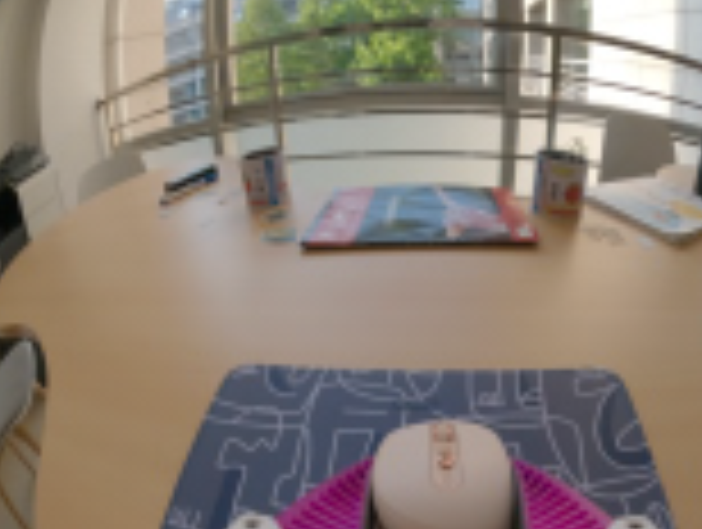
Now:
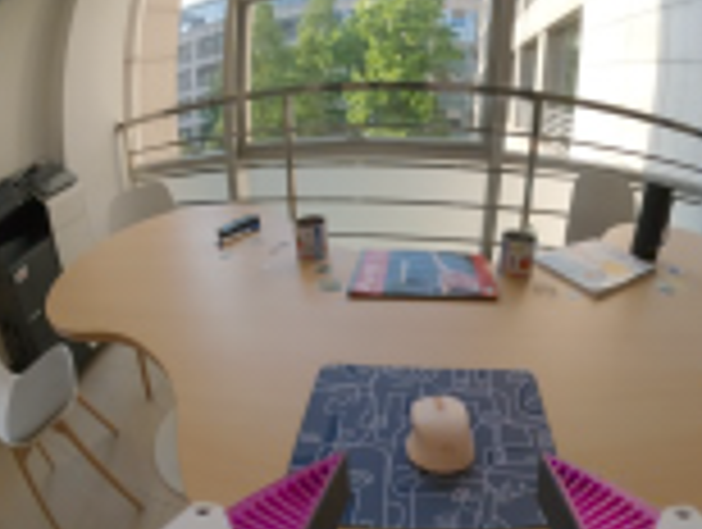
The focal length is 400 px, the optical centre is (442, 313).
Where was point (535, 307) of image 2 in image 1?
[593, 258]
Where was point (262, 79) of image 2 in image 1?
[246, 35]
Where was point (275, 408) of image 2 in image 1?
[148, 449]
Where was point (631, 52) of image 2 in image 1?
[649, 0]
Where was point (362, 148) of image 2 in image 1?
[360, 97]
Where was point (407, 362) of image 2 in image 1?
[382, 359]
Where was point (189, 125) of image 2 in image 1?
[167, 90]
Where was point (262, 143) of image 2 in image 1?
[248, 101]
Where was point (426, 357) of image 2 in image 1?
[417, 349]
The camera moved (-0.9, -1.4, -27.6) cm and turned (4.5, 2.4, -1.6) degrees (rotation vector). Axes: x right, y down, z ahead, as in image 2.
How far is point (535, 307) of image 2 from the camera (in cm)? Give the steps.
Same point in image 1: (593, 258)
Lens distortion: too large to triangulate
Estimated depth ≈ 72.4 cm
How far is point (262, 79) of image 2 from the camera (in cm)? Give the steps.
Same point in image 1: (246, 35)
Lens distortion: too large to triangulate
Estimated depth ≈ 183.5 cm
